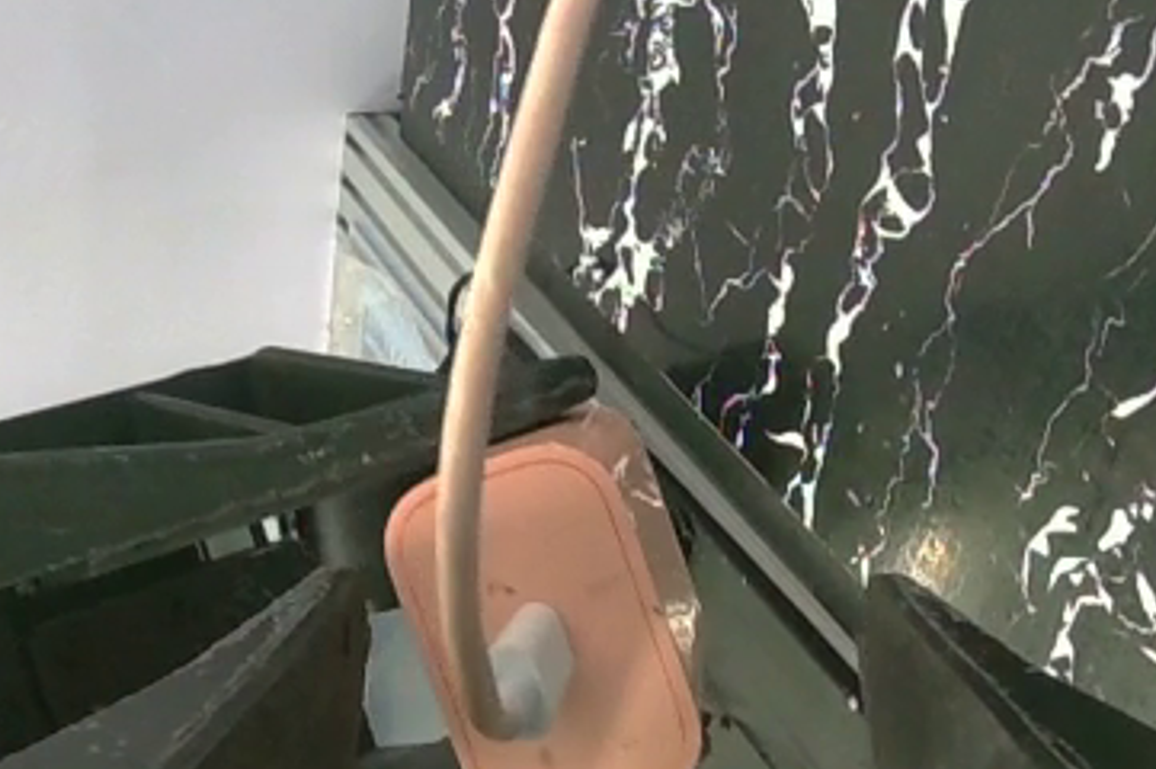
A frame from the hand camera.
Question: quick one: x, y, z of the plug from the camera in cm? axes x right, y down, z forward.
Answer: (-0.9, 2.4, 13.7)

